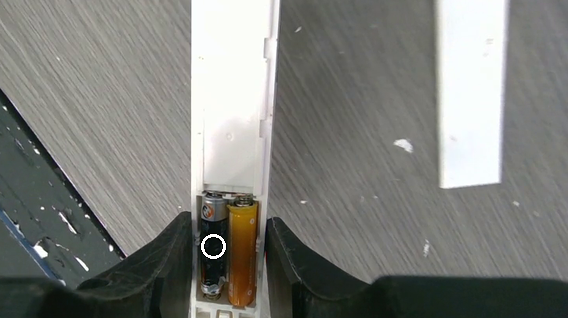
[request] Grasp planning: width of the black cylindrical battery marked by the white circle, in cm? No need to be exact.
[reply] about 1 centimeter
